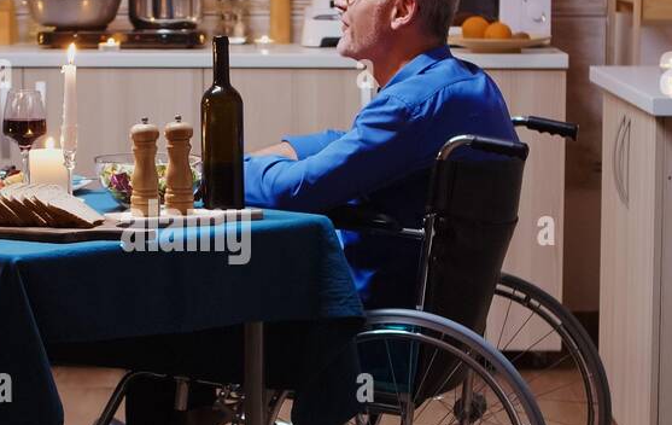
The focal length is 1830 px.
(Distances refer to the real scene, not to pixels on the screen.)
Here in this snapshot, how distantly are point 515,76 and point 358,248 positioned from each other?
7.07 ft

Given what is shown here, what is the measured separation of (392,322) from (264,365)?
23cm

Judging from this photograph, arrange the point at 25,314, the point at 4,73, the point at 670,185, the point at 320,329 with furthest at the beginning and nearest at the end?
the point at 4,73
the point at 670,185
the point at 320,329
the point at 25,314

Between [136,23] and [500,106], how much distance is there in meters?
2.43

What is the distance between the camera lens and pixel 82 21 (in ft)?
18.3

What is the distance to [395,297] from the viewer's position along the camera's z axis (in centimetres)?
326

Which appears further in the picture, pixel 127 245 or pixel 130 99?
pixel 130 99

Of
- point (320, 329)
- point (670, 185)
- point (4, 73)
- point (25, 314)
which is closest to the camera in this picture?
point (25, 314)

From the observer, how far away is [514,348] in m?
5.41

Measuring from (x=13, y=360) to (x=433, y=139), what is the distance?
0.99 metres

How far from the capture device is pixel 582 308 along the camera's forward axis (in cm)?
590

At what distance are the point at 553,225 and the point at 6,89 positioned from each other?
1.62 metres

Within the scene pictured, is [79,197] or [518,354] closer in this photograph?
[79,197]

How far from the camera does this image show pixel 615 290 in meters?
4.34

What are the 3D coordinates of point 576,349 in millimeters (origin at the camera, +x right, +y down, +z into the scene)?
(463, 265, 3577)

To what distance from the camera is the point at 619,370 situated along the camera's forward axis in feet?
14.1

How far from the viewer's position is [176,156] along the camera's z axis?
2.86 meters

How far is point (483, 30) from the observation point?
211 inches

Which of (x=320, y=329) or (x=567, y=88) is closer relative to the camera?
(x=320, y=329)

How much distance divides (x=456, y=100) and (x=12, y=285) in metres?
1.02

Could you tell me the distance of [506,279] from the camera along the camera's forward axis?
357cm

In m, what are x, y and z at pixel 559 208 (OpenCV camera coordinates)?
(0.64, -0.01, 5.34)

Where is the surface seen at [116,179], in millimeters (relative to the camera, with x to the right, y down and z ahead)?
(-369, -56, 3063)
